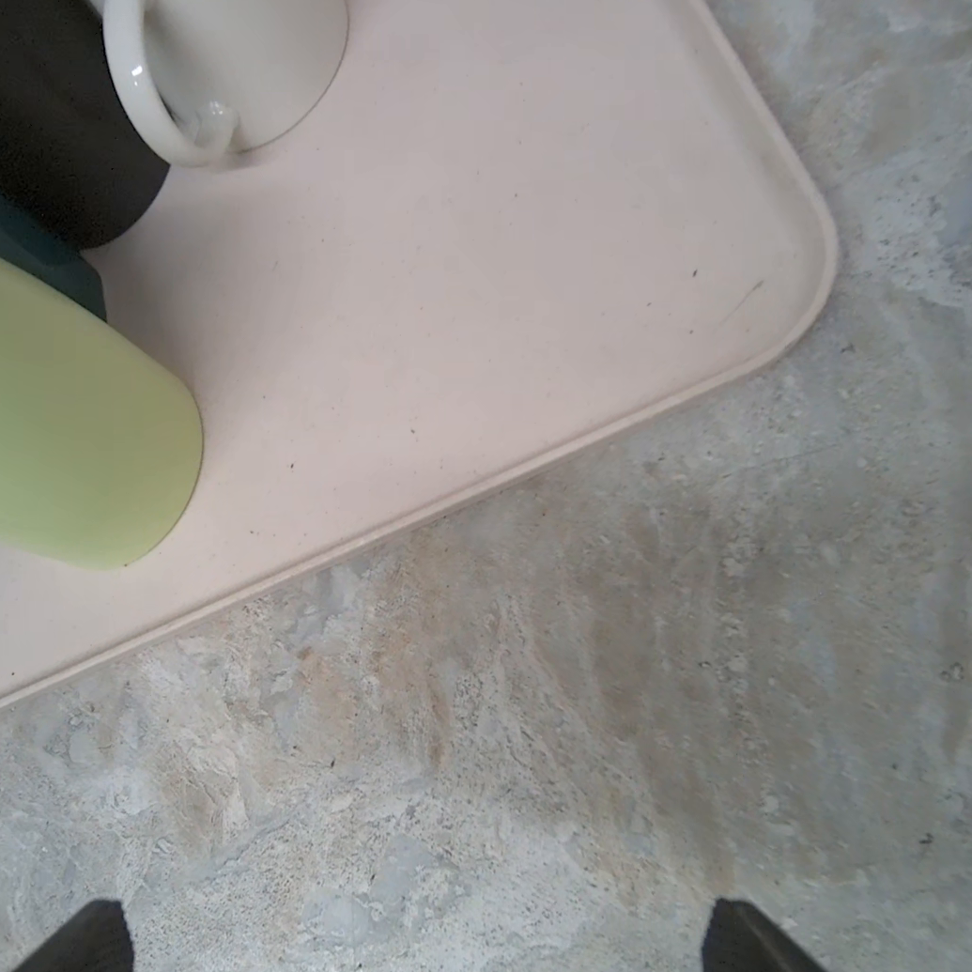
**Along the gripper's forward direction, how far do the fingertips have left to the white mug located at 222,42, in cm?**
21.7 cm forward.

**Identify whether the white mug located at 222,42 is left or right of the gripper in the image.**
The answer is left.

